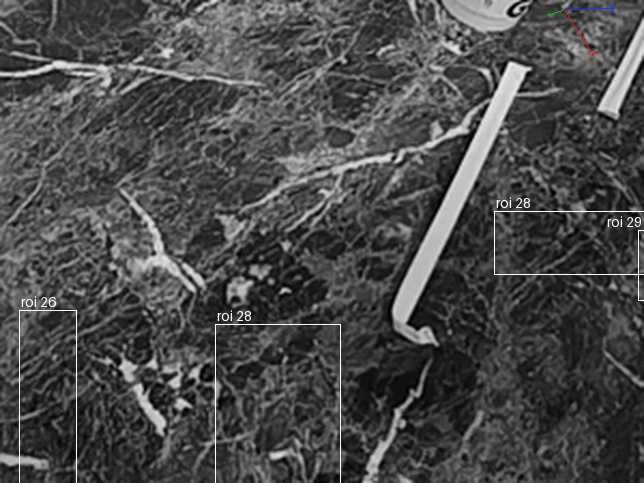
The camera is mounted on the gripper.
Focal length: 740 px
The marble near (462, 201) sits 39 centimeters from the camera.
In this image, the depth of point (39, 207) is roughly 36 centimeters.
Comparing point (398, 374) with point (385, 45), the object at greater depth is point (385, 45).
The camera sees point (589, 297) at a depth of 38 centimeters.
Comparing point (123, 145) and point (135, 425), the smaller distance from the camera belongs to point (135, 425).
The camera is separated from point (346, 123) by 42 centimeters.
